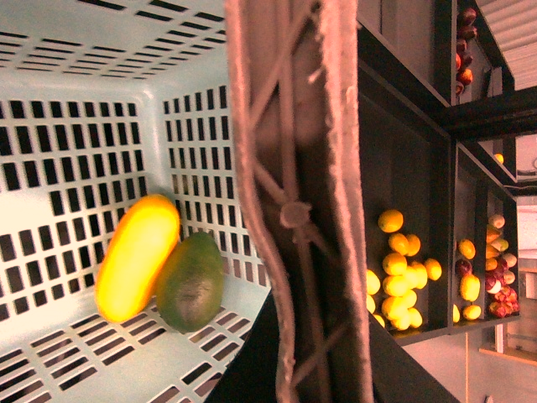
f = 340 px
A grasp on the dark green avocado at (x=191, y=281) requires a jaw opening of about 2.2 inches.
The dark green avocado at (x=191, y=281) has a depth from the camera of 11.1 inches.
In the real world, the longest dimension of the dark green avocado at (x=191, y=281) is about 3.6 inches.
